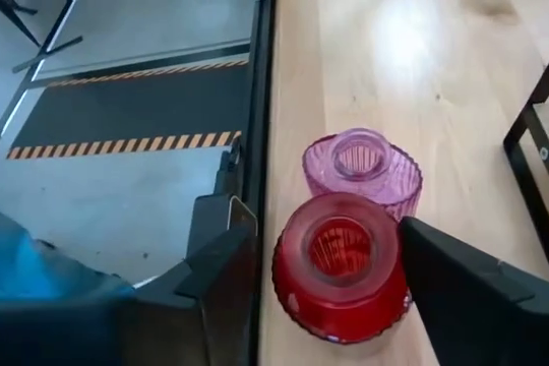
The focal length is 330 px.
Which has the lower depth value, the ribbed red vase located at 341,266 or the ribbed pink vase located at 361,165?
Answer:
ribbed red vase
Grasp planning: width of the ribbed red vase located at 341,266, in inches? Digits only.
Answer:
1.4
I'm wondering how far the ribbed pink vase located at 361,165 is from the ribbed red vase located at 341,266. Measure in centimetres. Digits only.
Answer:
8.4
